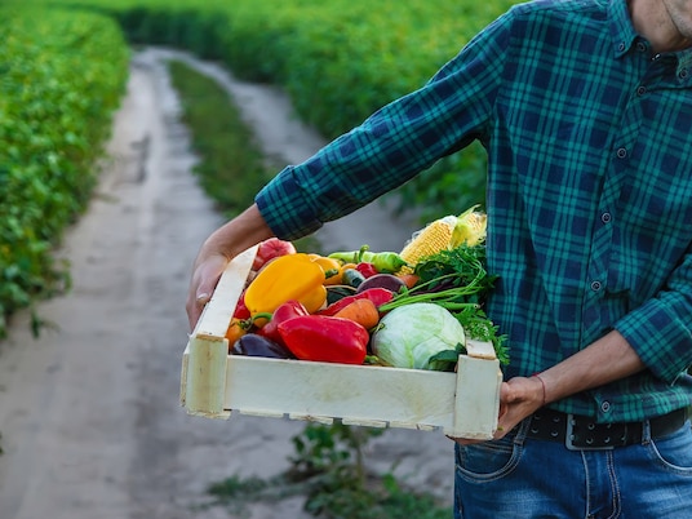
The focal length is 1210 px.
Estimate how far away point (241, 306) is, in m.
2.23
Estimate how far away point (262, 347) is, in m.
2.05
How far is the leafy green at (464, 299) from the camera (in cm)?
228.5
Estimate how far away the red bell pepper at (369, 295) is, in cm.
225.2
